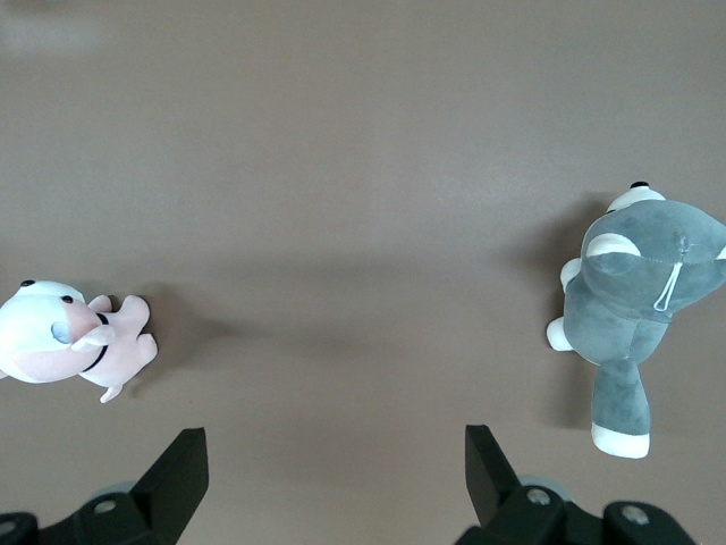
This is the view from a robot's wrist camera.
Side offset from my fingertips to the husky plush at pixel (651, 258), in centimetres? 25.5 cm right.
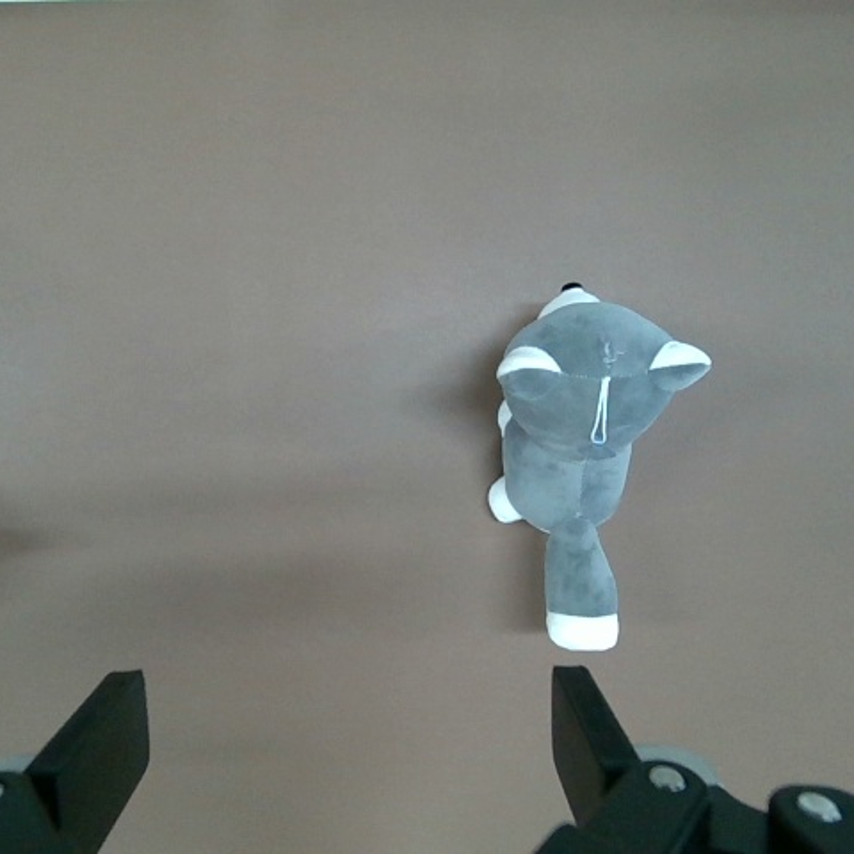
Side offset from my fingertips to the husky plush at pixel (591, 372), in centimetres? 14.1 cm right.
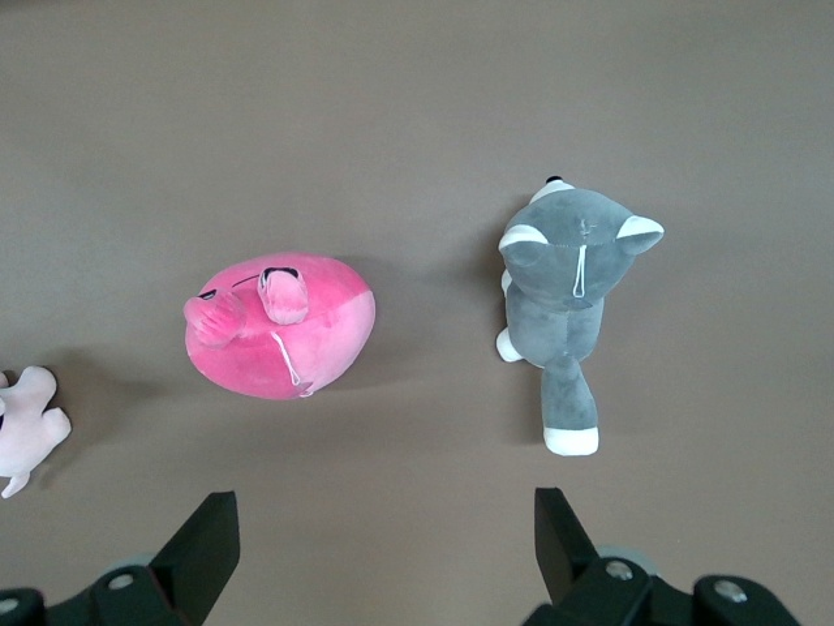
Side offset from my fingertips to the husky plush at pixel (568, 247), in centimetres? 13.9 cm right.
